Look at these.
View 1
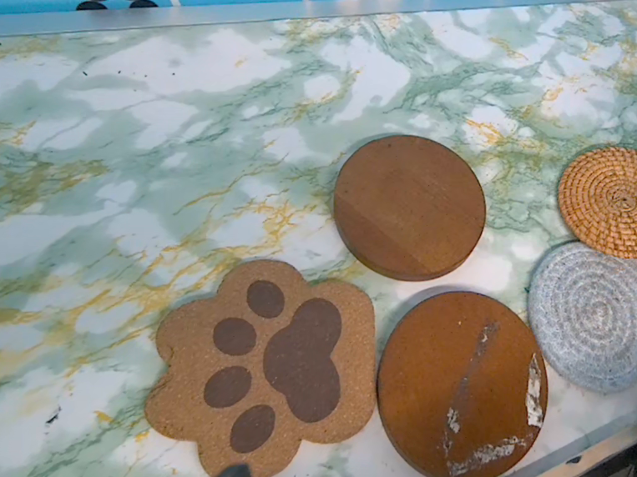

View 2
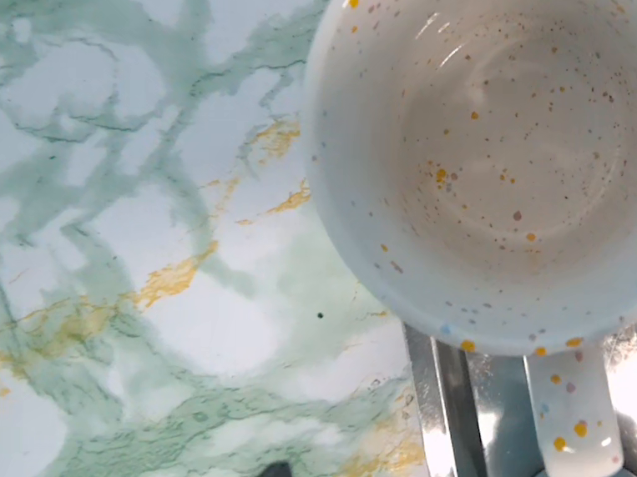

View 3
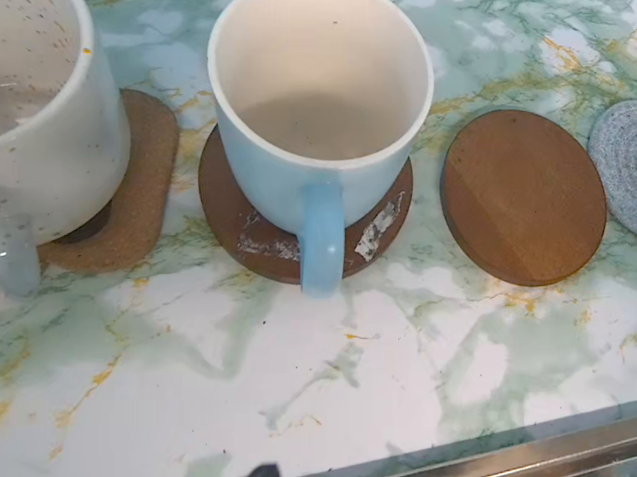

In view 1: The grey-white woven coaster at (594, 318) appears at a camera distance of 37.7 centimeters.
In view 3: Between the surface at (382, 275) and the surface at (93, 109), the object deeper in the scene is the surface at (382, 275).
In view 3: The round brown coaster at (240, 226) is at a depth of 31.0 centimeters.
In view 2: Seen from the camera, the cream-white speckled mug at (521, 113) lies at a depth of 18.9 centimeters.
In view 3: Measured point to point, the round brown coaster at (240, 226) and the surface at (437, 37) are 17.9 centimeters apart.
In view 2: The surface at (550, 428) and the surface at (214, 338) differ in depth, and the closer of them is the surface at (550, 428).
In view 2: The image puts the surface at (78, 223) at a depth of 25.3 centimeters.
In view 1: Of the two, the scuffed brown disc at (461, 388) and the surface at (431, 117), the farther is the surface at (431, 117).
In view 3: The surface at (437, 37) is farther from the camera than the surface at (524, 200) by 4.9 centimeters.
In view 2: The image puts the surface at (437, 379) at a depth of 21.1 centimeters.
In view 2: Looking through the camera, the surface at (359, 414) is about 23.2 centimeters away.
